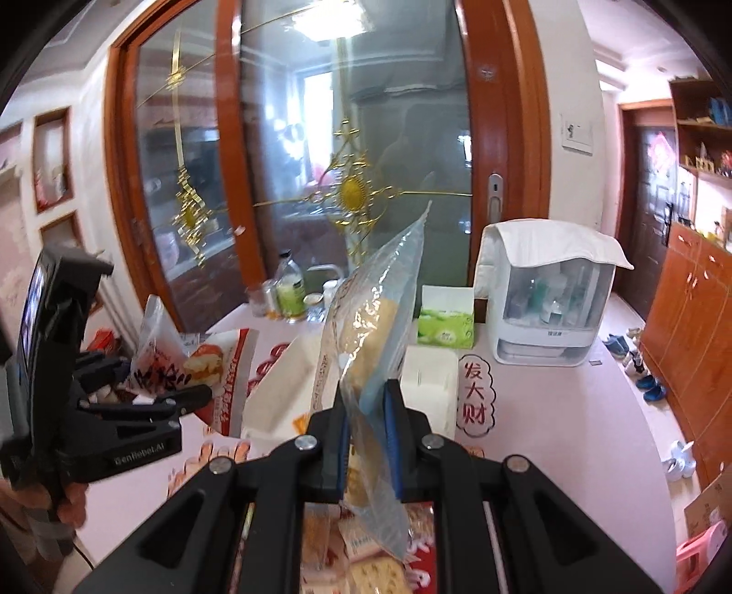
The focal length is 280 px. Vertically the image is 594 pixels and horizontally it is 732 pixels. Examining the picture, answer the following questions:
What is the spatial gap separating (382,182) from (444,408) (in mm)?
518

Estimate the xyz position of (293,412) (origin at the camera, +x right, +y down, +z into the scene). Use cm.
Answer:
(-13.5, 18.0, 48.1)

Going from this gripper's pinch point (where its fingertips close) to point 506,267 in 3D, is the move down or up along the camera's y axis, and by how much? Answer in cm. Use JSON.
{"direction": "up", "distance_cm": 12.2}

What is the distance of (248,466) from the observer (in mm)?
67

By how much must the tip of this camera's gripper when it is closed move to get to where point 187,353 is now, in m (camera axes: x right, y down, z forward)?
(-0.139, -0.007, 0.052)

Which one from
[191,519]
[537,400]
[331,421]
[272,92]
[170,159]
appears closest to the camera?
[191,519]

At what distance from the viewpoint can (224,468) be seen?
6.0 cm

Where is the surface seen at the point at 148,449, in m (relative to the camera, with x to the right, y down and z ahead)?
(-0.114, 0.071, 0.100)

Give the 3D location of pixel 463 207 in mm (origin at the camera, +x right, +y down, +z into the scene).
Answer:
(229, -256, 604)

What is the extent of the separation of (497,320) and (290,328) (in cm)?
51.3

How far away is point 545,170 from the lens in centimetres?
46.6

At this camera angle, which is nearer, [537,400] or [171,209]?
[537,400]

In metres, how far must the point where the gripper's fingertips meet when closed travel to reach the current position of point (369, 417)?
0.022

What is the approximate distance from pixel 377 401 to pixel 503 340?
480 mm

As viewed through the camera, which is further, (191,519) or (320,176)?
(320,176)

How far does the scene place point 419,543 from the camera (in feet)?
0.871

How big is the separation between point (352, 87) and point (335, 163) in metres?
0.210

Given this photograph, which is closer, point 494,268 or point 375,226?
point 494,268

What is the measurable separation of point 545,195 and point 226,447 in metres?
0.828

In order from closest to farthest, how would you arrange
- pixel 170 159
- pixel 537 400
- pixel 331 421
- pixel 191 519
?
pixel 191 519 → pixel 331 421 → pixel 537 400 → pixel 170 159

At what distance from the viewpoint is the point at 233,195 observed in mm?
695

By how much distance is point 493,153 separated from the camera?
19.77 inches

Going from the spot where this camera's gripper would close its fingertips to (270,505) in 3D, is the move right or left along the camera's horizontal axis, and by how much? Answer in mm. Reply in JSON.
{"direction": "left", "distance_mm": 23}

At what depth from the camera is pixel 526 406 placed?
442 millimetres

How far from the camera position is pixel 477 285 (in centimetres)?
61.4

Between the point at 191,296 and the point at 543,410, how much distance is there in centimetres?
171.7

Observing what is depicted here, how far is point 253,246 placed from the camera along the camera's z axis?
76.9cm
